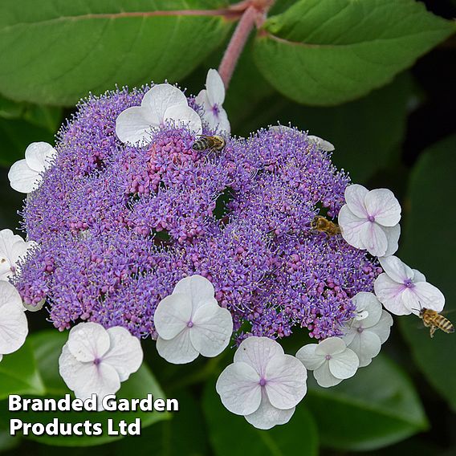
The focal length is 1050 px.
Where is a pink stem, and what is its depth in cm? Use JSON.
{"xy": [237, 44], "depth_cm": 45.2}
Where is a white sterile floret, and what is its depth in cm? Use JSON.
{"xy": [262, 383], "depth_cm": 36.8}
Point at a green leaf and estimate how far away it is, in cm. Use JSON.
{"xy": [367, 409], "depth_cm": 53.9}
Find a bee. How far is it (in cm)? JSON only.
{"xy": [435, 321], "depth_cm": 38.9}
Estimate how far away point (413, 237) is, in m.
0.525
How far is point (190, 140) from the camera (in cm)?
39.4
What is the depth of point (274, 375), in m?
0.367
